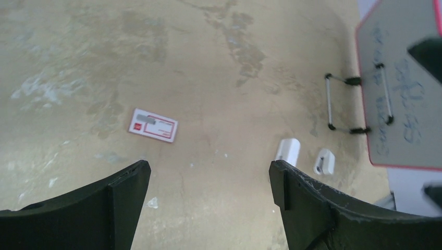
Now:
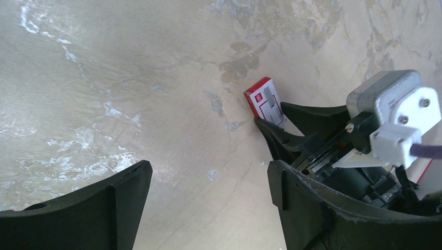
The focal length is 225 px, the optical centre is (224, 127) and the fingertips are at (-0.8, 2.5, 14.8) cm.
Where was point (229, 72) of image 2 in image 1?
[102, 130]
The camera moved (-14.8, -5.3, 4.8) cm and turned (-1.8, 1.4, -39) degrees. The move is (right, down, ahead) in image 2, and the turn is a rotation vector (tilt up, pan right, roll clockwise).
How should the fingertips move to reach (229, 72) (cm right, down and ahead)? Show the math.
In image 1: (102, 130)
Lens distortion: small
Corrected for the turn = (102, 130) rotated by (1.8, -1.4, 39) degrees = (123, 43)
Disparity in x = 123 − 229 = -106 px
Pixels from centre = 123 − 224 = -101 px
Depth = (focal length × move right − pixels from centre × move ahead) ÷ disparity = (225 × (-14.8) − (-101) × 4.8) ÷ (-106) = (-3330 − (-484.8)) ÷ (-106) = -2845.2 ÷ (-106) = 26.8 cm
Right of the camera = (x − centre x) × depth ÷ focal length = (229 − 224) × 26.8 ÷ 225 = 0.6 cm
Down from the camera = (y − centre y) × depth ÷ focal length = (72 − 127) × 26.8 ÷ 225 = -6.6 cm
Offset = (right, down, depth) − fingertips = (0.6, -6.6, 26.8) − (-0.8, 2.5, 14.8) = (1.4, -9.1, 12.0) cm
Between the fingers? no
